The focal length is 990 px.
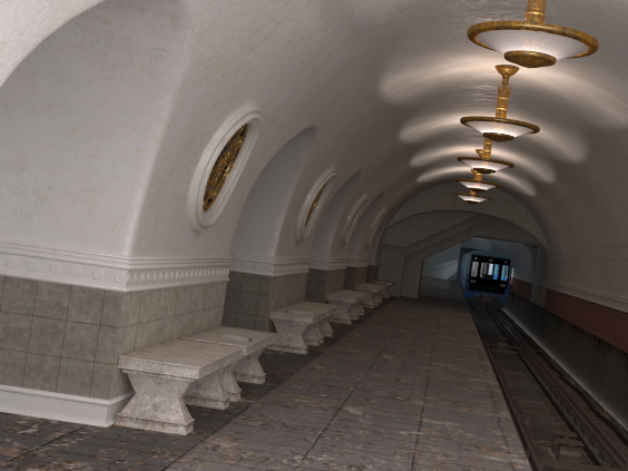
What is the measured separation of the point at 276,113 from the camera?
32.0ft

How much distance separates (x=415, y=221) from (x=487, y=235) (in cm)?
290

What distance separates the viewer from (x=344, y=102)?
11794mm

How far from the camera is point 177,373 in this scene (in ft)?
24.0

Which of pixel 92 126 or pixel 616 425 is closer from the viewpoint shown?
pixel 92 126

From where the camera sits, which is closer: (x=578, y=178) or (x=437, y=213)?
(x=578, y=178)

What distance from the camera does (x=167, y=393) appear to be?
7386mm

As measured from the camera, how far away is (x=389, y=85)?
483 inches

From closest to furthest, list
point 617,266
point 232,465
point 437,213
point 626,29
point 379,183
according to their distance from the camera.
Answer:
point 232,465 < point 626,29 < point 617,266 < point 379,183 < point 437,213

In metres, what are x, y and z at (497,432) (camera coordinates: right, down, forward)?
(1.68, 1.81, 9.01)

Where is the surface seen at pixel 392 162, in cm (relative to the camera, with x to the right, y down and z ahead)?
(158, -148, 1980)

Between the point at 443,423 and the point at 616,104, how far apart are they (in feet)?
16.5

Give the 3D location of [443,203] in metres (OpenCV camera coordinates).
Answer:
(4.16, -1.03, 31.38)

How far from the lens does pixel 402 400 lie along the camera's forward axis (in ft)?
33.7

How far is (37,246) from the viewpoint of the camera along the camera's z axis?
24.2 feet

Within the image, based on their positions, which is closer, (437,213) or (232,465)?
(232,465)

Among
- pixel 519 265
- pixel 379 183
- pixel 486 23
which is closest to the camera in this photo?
pixel 486 23

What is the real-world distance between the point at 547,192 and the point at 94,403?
18.2 meters

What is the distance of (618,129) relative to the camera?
42.6 ft

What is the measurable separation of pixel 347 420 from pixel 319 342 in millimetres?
5879

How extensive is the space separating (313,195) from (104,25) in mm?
7944

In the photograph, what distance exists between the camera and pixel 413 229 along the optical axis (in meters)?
32.4

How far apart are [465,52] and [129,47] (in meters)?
5.73
